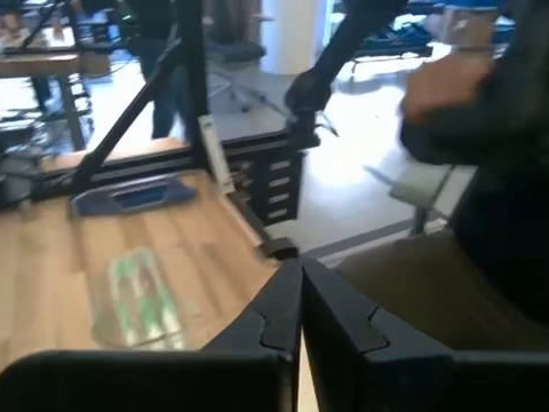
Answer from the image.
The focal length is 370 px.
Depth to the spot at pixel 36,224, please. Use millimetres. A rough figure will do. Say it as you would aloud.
five hundred sixty-five millimetres
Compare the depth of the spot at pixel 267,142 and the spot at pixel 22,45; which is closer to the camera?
the spot at pixel 267,142
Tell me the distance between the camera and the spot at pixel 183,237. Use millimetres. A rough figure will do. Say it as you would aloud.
five hundred fifty millimetres
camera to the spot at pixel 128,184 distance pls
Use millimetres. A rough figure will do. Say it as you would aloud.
six hundred fifty-four millimetres
